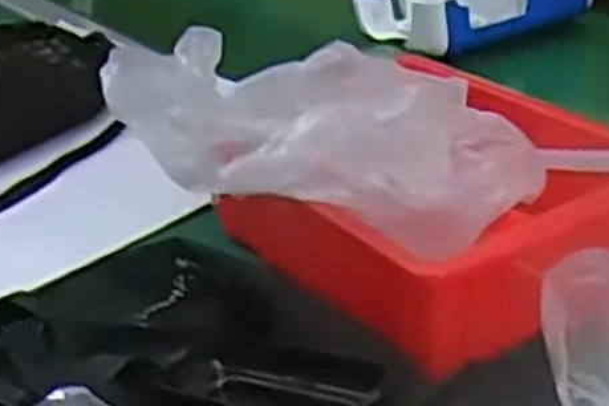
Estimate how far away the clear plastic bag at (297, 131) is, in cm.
49.4
